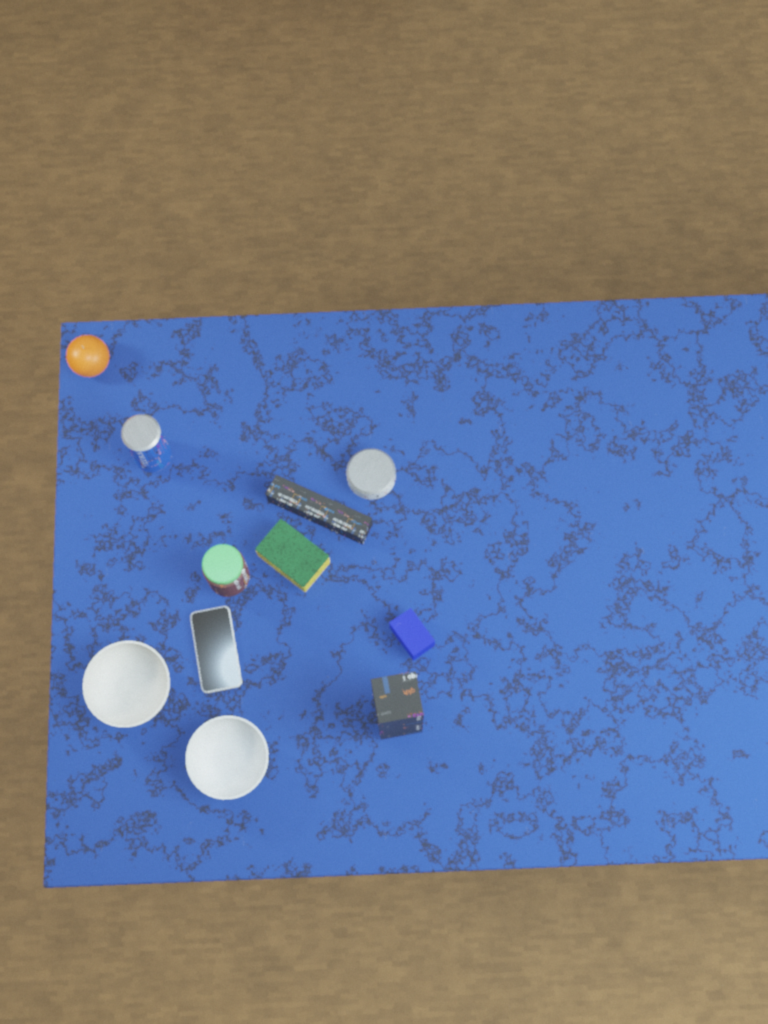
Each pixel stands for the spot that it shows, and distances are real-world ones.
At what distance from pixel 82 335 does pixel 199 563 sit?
1.522 ft

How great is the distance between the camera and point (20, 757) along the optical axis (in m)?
3.041

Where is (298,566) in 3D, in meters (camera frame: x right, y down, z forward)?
(-0.145, 0.092, 2.318)

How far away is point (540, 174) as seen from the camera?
3443 millimetres

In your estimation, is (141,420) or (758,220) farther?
(758,220)

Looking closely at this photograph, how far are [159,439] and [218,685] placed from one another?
1.395 feet

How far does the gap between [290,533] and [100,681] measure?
0.402m

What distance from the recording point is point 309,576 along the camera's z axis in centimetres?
231.3

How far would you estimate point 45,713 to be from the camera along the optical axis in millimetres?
3069

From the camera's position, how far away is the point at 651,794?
224.0cm

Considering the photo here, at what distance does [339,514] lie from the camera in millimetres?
2338

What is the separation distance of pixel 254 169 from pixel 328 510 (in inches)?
56.32

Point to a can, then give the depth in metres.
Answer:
(146, 443), 2.299 metres

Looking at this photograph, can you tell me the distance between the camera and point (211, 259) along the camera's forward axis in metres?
3.388

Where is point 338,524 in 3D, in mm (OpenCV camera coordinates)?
(-77, 21, 2333)

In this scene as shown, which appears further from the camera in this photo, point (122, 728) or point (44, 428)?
point (44, 428)

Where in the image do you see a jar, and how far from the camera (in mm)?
(225, 570), 2259 mm

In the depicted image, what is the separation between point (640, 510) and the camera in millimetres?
2380

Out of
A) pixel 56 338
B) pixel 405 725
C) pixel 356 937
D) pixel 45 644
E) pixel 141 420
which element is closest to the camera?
pixel 405 725
